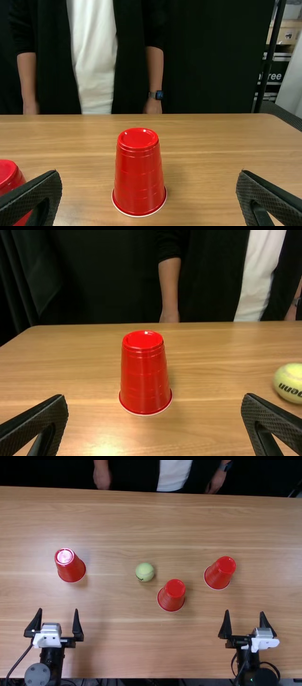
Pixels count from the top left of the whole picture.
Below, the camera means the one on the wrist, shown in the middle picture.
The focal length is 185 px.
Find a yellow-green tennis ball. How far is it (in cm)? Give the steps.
Position in the image: (290, 382)
Edge pixels: (287, 363), (287, 400)
Size in pixels = 400 - 363 = 37 px
True size ≈ 6.0 cm
Depth = focal length × true size / size in pixels = 185 × 6.0 / 37 = 30.0 cm
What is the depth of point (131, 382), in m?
0.279
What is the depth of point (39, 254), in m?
0.607
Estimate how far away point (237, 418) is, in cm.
28.4
